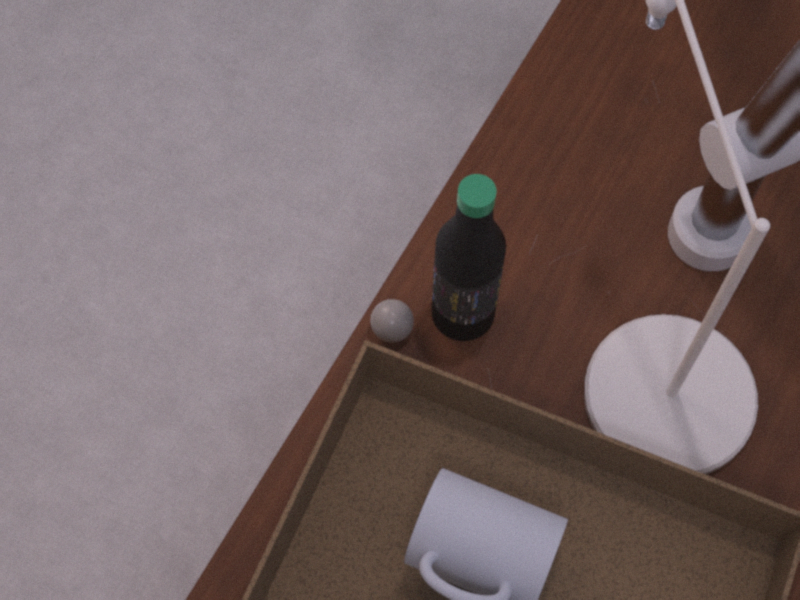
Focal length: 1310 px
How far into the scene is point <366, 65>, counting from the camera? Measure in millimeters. 2397 mm
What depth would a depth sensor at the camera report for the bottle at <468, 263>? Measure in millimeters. 1086 mm
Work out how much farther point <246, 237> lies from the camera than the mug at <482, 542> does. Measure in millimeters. 1193 mm
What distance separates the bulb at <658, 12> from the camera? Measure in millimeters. 931 mm
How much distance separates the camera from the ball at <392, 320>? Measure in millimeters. 1189 mm
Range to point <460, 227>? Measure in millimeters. 1059 mm
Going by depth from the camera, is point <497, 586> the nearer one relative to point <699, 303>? yes
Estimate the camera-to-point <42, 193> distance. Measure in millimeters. 2283 mm
